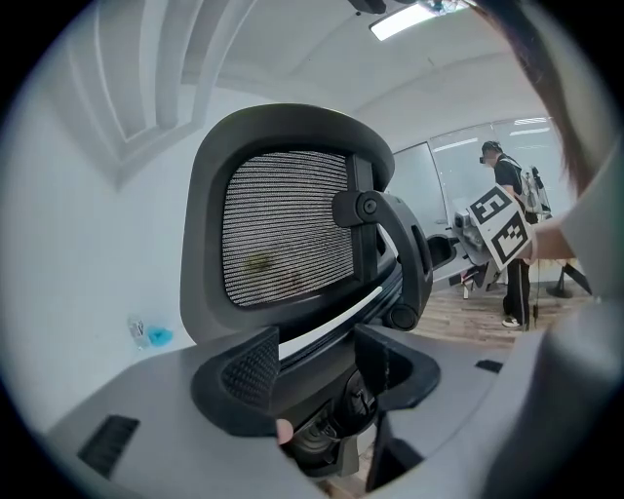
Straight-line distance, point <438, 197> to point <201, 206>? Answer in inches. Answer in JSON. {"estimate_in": 106.5}
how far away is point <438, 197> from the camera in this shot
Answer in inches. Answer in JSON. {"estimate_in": 69.4}
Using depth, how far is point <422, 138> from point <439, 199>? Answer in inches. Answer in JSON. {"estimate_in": 38.5}
